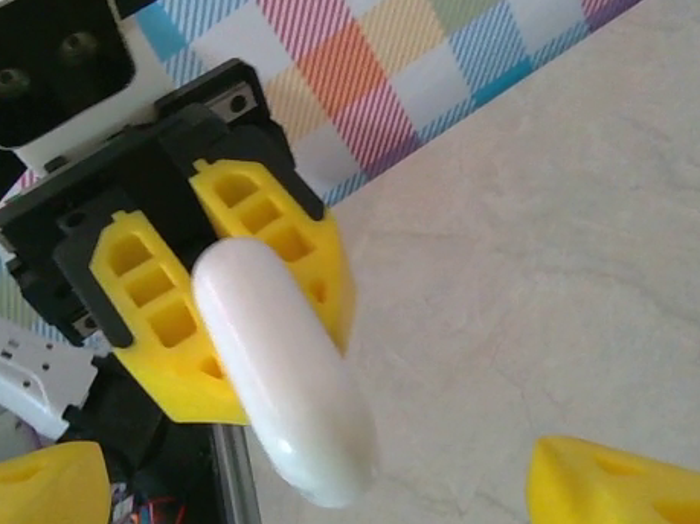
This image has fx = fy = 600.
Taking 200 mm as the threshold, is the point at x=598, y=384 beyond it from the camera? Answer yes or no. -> Yes.
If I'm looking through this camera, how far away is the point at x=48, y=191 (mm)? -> 165 mm.
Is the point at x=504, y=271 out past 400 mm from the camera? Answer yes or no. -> Yes.
